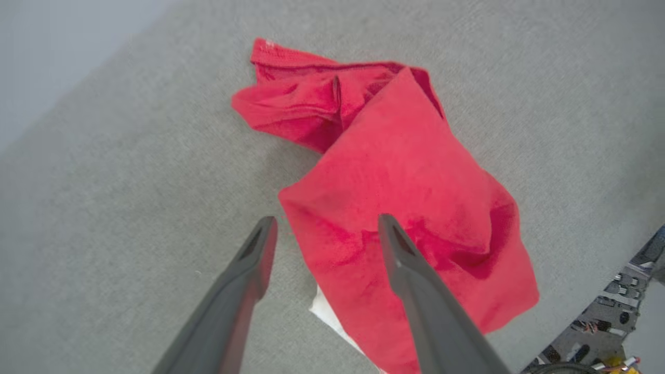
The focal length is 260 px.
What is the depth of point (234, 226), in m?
0.203
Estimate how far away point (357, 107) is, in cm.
16.2
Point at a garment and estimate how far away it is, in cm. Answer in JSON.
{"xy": [405, 182], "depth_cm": 13.6}
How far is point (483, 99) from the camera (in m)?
0.218
